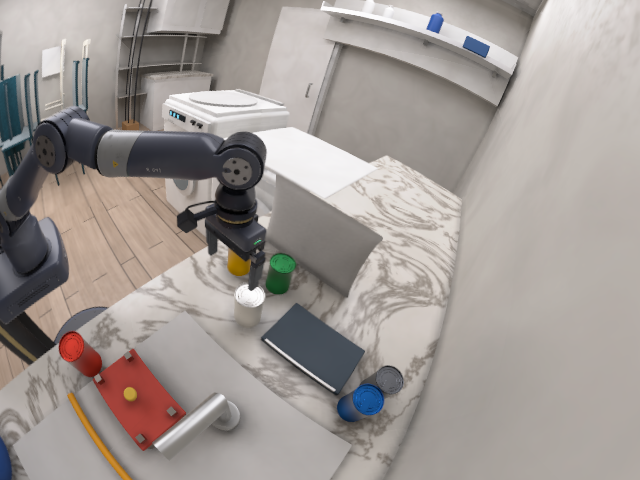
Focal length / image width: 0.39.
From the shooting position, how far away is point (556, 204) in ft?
1.113

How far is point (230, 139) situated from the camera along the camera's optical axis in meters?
0.303

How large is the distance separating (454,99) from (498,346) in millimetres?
2584

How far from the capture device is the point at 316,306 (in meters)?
0.599

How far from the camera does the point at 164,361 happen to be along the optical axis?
14.66 inches

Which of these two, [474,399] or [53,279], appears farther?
[53,279]

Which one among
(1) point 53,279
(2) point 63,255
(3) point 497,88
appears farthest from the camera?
(3) point 497,88

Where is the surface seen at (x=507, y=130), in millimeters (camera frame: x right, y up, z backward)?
(1092, 638, -1056)

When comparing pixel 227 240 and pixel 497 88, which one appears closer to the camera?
pixel 227 240

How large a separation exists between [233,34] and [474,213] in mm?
4308

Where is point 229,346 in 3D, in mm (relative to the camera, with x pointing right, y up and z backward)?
(-186, -219, -455)

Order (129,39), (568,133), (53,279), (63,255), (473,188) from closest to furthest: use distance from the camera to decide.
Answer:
1. (568,133)
2. (53,279)
3. (63,255)
4. (473,188)
5. (129,39)

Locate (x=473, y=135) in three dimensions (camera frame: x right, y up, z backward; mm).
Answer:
(1594, 1085, -2075)

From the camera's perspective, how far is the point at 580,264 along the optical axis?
0.211 m

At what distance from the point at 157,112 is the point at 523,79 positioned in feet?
14.536

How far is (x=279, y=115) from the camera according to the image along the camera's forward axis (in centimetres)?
164.8

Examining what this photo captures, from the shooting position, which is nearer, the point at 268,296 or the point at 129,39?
the point at 268,296

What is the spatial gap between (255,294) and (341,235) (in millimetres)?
228

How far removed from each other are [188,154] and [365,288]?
56.9cm

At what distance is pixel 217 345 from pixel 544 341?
56.2 centimetres

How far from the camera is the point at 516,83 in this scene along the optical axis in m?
1.220

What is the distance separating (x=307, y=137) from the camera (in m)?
1.556

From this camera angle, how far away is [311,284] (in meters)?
0.648
